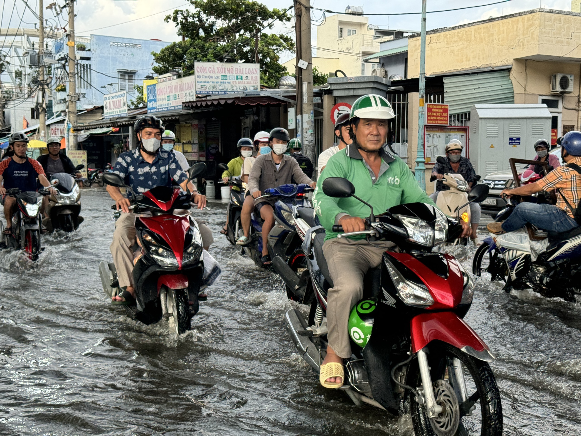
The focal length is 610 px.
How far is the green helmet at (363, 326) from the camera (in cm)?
334.6
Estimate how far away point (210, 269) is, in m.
5.348
